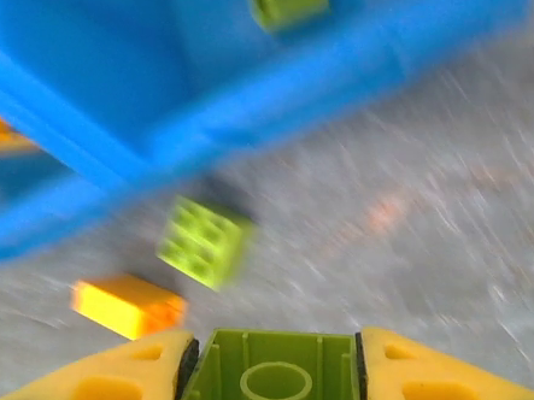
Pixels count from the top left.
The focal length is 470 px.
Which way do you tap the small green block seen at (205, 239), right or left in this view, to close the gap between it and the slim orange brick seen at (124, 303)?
left
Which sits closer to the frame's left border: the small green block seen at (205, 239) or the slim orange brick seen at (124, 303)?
the slim orange brick
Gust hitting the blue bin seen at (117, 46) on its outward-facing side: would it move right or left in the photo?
right
